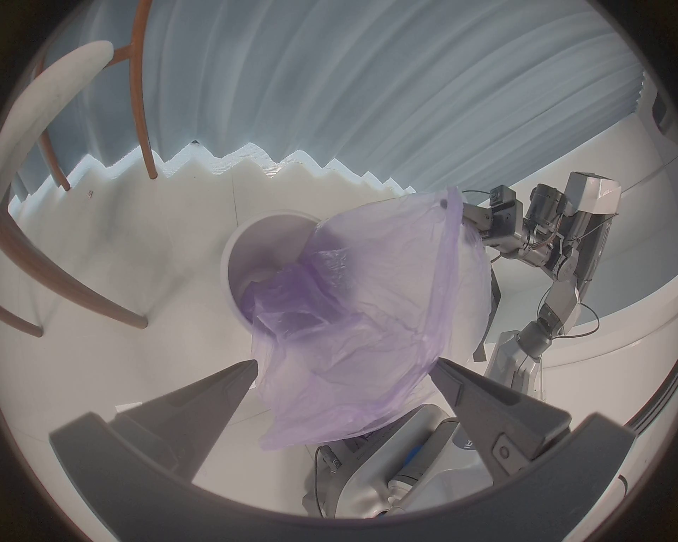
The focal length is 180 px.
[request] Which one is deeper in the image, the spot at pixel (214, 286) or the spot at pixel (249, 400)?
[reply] Between the spot at pixel (214, 286) and the spot at pixel (249, 400), the one that lies farther from the camera is the spot at pixel (214, 286).
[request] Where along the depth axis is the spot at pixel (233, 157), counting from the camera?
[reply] From the viewpoint of this photo, the spot at pixel (233, 157) is 20.9 inches away.
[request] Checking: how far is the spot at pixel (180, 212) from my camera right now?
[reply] The distance between the lens and the spot at pixel (180, 212) is 15.4 inches.
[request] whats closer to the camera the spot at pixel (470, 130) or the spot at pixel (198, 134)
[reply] Comparing how far the spot at pixel (470, 130) and the spot at pixel (198, 134) are from the camera, the nearer is the spot at pixel (198, 134).
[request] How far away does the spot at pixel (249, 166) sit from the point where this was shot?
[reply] From the lens, the spot at pixel (249, 166) is about 21.9 inches away.
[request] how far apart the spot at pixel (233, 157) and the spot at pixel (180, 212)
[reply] A straight line from the spot at pixel (233, 157) to the spot at pixel (180, 212) would be 11.3 inches long.
